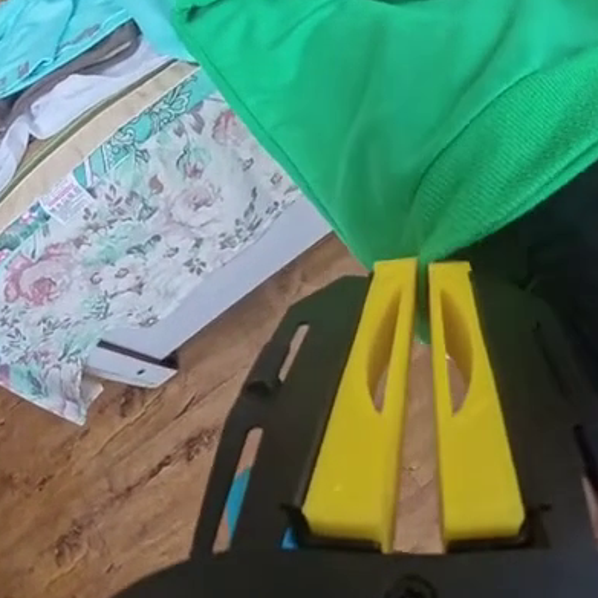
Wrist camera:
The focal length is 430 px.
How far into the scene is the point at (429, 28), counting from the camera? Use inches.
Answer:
11.7 in
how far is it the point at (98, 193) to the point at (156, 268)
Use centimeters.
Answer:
15.8 cm
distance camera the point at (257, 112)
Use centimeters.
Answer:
33.6 cm
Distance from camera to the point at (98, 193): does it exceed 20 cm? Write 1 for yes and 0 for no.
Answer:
1
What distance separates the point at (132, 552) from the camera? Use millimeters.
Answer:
866 mm
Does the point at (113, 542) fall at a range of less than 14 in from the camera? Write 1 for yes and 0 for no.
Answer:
0
